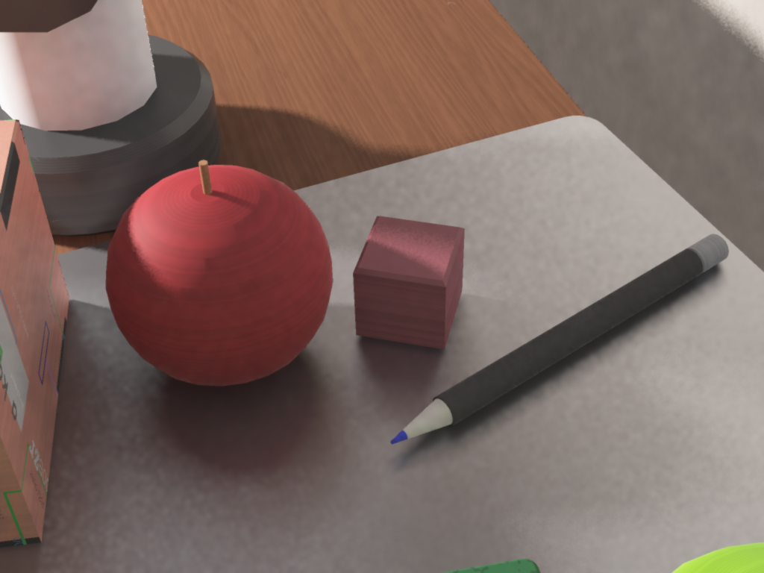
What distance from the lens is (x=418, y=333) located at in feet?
1.134

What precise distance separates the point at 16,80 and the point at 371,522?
0.662 ft

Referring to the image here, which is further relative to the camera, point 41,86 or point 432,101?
point 432,101

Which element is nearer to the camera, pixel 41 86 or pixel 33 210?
pixel 33 210

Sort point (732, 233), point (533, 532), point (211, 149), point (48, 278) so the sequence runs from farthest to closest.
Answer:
1. point (732, 233)
2. point (211, 149)
3. point (48, 278)
4. point (533, 532)

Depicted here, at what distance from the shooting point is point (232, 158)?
43.5cm

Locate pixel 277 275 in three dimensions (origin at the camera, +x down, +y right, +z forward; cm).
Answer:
(-0.3, -2.9, 30.4)

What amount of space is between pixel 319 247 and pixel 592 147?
0.159 metres

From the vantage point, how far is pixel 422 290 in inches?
13.13

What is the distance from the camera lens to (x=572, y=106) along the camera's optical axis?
1.507 feet

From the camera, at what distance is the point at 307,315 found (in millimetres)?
316

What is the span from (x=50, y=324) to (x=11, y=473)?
7.1cm

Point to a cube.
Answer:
(409, 281)

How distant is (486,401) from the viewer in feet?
1.067

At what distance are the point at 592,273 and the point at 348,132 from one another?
0.127 m

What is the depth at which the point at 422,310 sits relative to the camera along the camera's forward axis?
1.111 ft

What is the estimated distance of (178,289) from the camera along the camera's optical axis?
0.978 ft

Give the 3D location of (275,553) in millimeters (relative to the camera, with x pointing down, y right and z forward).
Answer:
(72, -29, 293)
